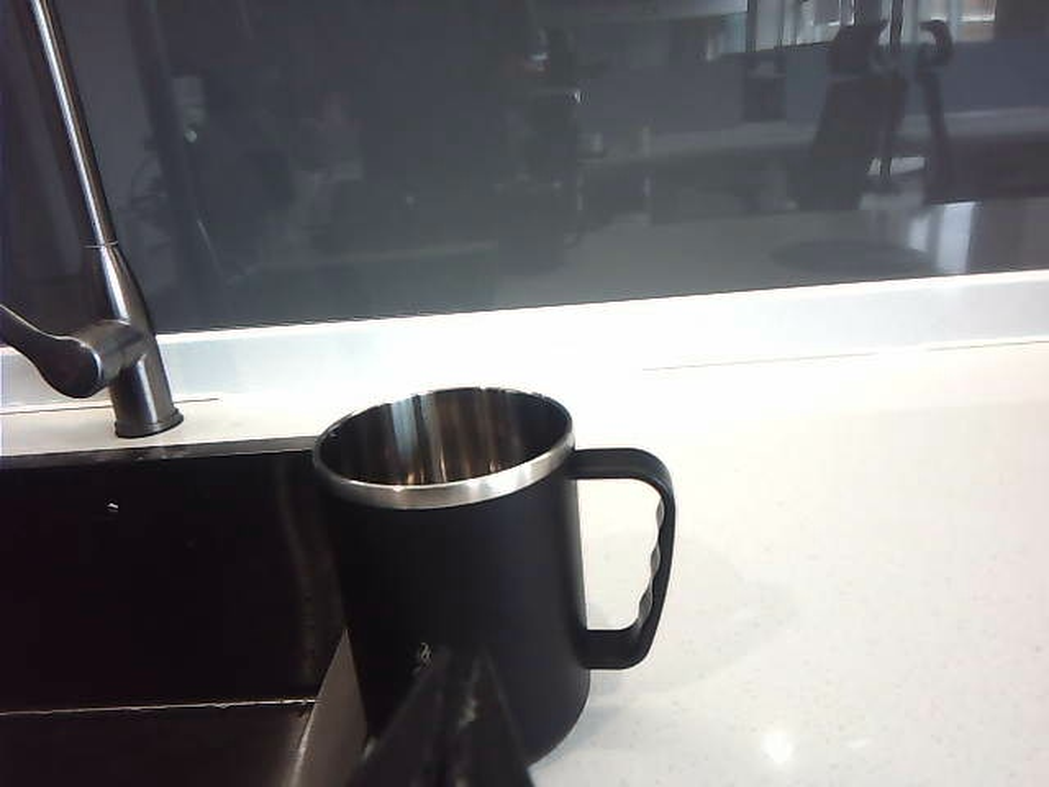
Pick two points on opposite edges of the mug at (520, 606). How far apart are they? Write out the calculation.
Physical size ≈ 12.2 cm
Edge pixels: (474, 387), (550, 749)
Size in pixels = √((550 − 474)² + (749 − 387)²) = 370 px
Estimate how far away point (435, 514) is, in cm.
20.1
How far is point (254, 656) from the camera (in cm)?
53.5
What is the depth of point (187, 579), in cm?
51.8
